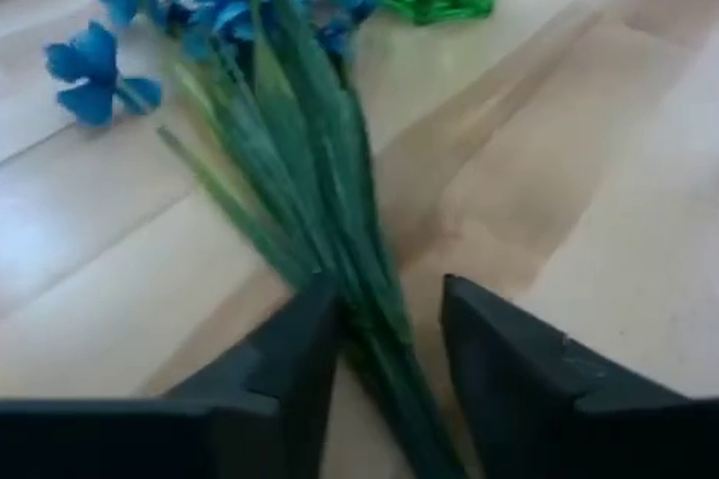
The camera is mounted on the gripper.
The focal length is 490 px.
Along the direction of approach, how far does the blue flower sprig at (x=81, y=61) lie ahead of the tips? approximately 55 millimetres
How much up or down, in gripper terms, separates the jaws' aim from the blue flower sprig at (x=81, y=61)? up: 48 millimetres
How far do I shift left or right to line up with the blue flower sprig at (x=81, y=61)? left: 90 millimetres
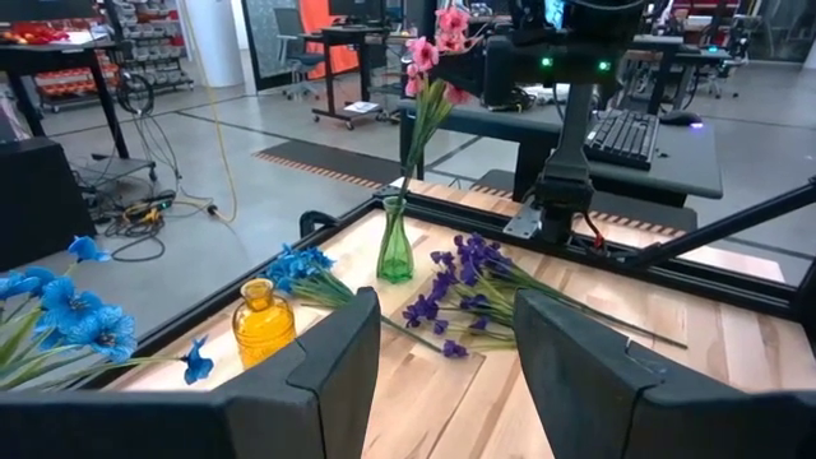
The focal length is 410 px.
Along the direction of approach, how far does the purple flower at (x=454, y=351) lie ahead of the tips? approximately 343 millimetres
How much up or down, in gripper terms, separates the jaws' aim from the purple flower at (x=454, y=351)? down: 263 millimetres
How far do I shift left or right to line up with the purple flower at (x=454, y=351)? right: 43 millimetres
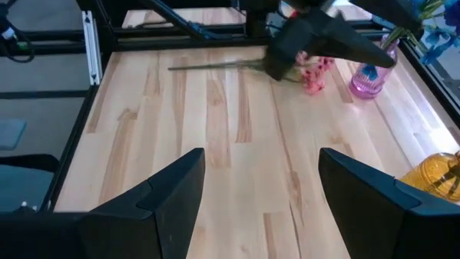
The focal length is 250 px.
Along the direction of approach, how far does the pink vase at (x=372, y=78) lie ahead of the tips? approximately 258 millimetres
How much up or down, in gripper terms, separates the jaws' aim from the yellow vase at (x=442, y=177)? down: 131 millimetres
How far do I shift left or right to line up with the pink vase at (x=372, y=78)? right: 173 millimetres
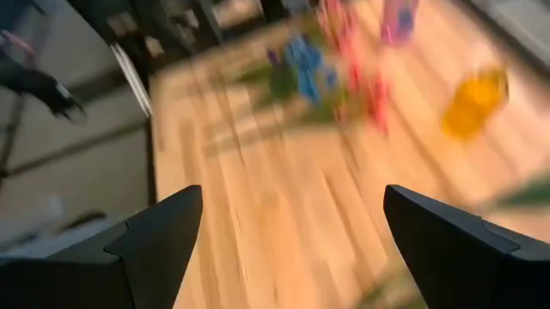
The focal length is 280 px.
Along the direction of approach, how far does the yellow vase at (x=479, y=99) lie ahead of the tips? approximately 292 millimetres
How far do I shift left or right to line up with the yellow vase at (x=479, y=99)? right: 278 millimetres
